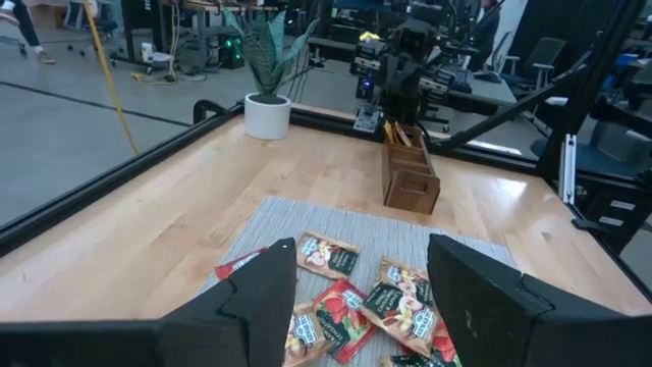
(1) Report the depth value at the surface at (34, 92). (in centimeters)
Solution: roughly 298.4 cm
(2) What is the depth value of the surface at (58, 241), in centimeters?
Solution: roughly 35.4 cm
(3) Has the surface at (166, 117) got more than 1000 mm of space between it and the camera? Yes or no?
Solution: yes
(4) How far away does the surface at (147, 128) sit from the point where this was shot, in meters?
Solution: roughly 2.632 m
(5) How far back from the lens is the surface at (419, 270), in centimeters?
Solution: roughly 38.4 cm
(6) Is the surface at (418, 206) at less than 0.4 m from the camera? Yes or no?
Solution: no
